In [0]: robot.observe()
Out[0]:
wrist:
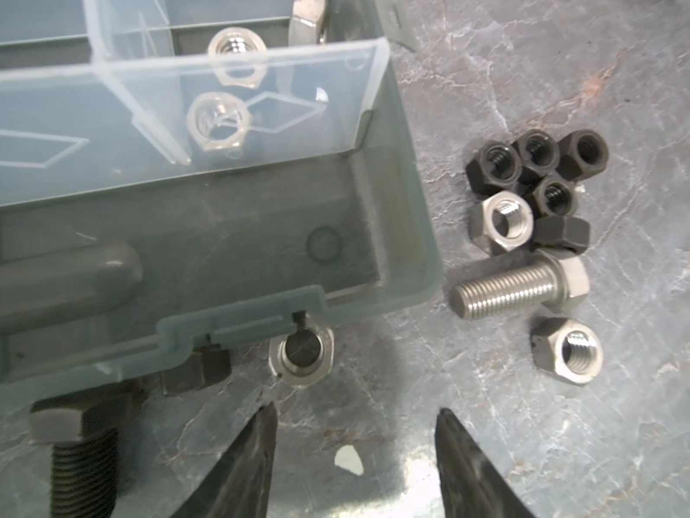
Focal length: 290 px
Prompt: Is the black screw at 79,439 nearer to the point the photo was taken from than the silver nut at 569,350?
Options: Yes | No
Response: Yes

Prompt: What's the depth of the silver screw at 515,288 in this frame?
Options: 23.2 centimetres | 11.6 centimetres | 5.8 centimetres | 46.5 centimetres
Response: 11.6 centimetres

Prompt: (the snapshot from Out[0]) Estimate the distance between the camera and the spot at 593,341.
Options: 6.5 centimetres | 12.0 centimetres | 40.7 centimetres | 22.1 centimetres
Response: 12.0 centimetres

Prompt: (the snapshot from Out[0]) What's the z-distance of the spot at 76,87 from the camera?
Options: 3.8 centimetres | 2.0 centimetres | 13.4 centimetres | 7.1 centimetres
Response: 7.1 centimetres

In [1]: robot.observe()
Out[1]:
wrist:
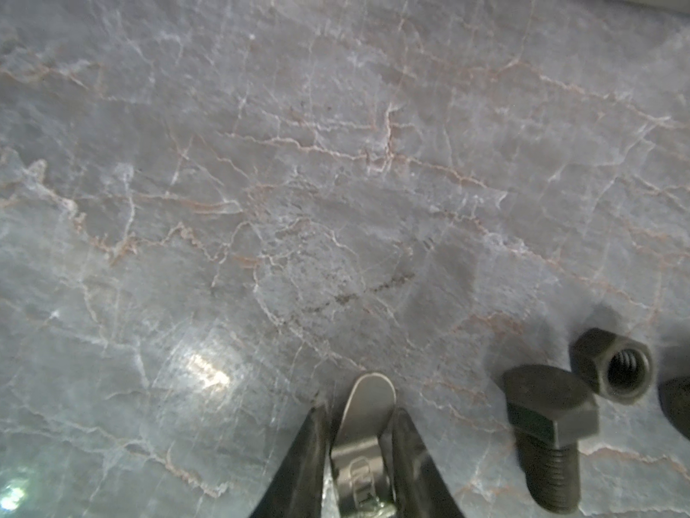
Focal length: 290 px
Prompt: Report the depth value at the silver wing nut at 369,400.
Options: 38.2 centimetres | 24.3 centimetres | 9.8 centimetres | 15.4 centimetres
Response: 9.8 centimetres

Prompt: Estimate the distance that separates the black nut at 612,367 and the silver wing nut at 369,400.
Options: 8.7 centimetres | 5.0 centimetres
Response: 8.7 centimetres

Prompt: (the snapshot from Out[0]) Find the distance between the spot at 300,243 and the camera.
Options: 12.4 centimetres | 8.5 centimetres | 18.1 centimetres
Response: 12.4 centimetres

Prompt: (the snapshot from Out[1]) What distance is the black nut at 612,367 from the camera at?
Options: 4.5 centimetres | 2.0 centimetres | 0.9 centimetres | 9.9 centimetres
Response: 9.9 centimetres

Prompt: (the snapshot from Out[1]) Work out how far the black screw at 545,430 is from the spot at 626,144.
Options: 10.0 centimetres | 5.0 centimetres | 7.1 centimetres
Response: 10.0 centimetres

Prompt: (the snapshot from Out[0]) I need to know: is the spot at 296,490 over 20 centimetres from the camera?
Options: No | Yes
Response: No

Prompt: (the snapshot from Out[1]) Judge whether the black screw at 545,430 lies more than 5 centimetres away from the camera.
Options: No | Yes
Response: Yes

